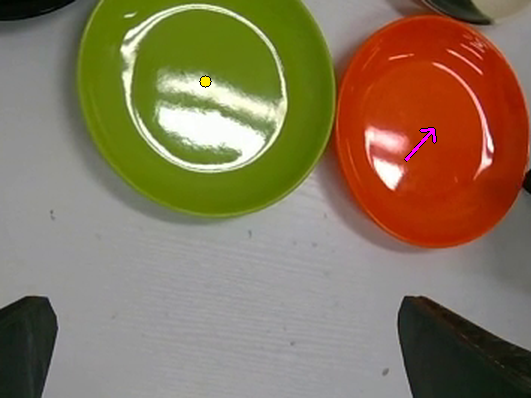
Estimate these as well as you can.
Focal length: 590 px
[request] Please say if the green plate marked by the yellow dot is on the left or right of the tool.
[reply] left
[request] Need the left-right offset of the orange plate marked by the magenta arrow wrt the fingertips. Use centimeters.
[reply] right 13.2 centimeters
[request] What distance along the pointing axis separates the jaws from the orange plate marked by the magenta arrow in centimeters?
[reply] 22.5 centimeters
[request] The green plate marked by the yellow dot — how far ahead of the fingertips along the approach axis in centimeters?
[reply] 20.6 centimeters
